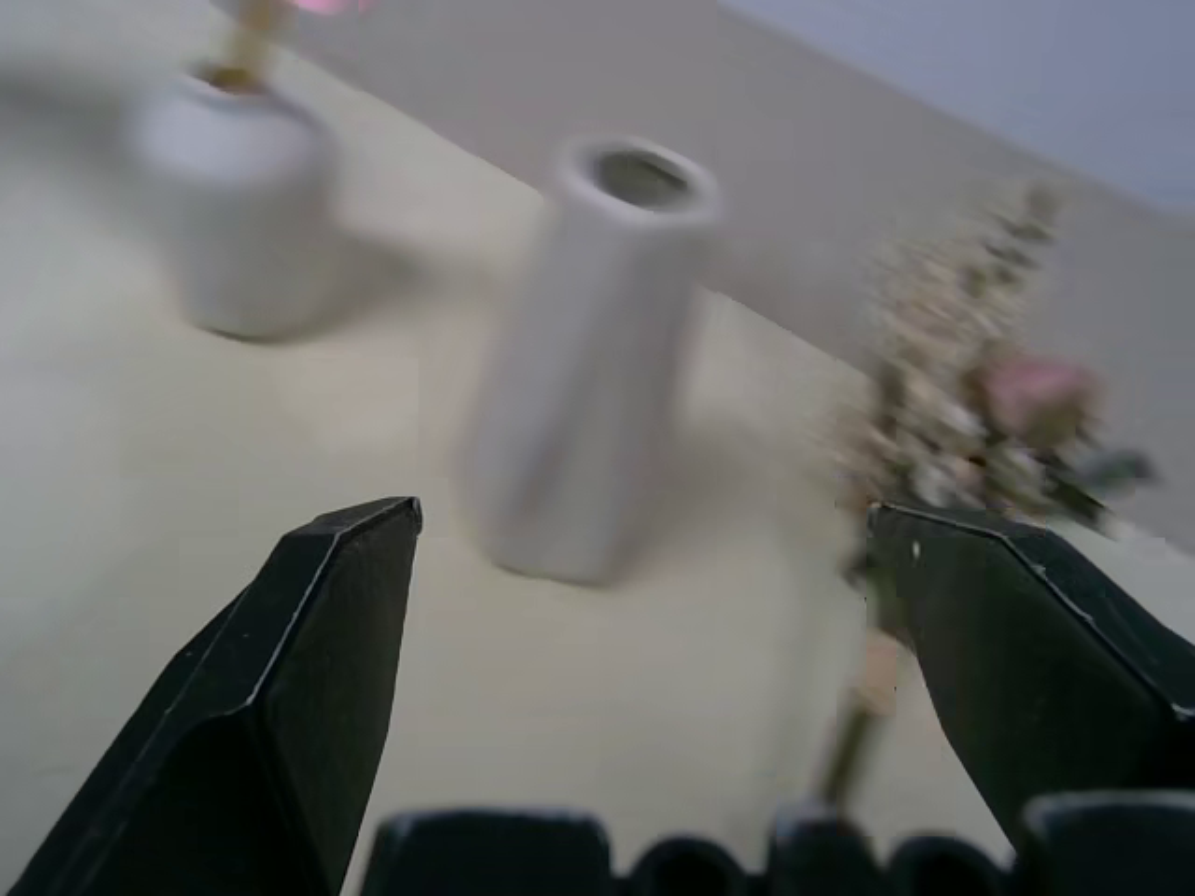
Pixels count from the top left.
How wide is the tall vase @ x=566, y=447 from the gripper's point of view? Roughly is fine.
About 6 cm, judging by the image.
How much distance separates the camera from the tall vase @ x=566, y=447? Roughly is fine.
Roughly 24 cm.
